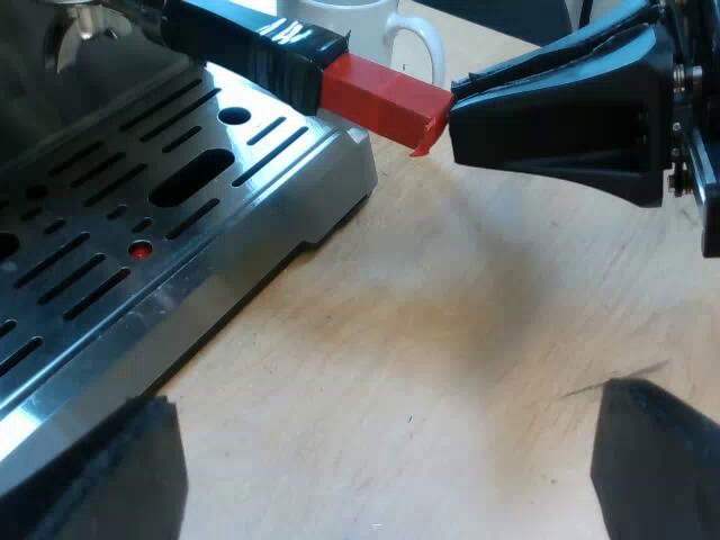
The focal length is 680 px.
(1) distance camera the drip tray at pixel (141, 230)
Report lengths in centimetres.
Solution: 33.2 cm, roughly.
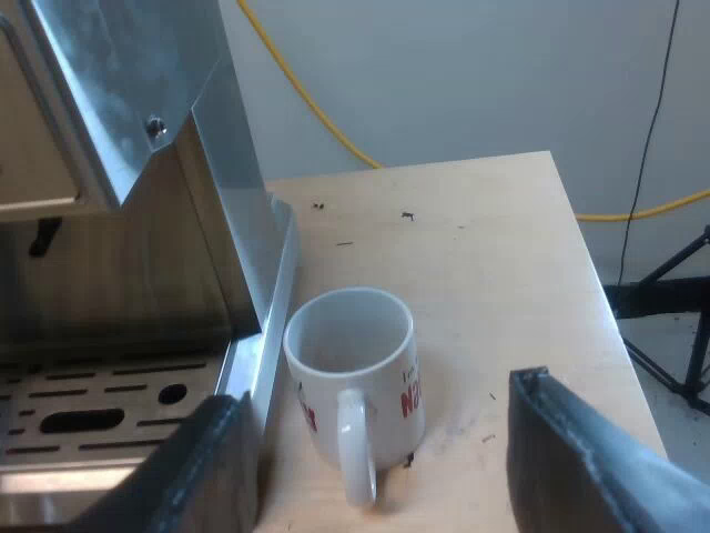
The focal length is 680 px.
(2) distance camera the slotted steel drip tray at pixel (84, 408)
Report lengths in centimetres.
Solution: 45.0 cm, roughly.
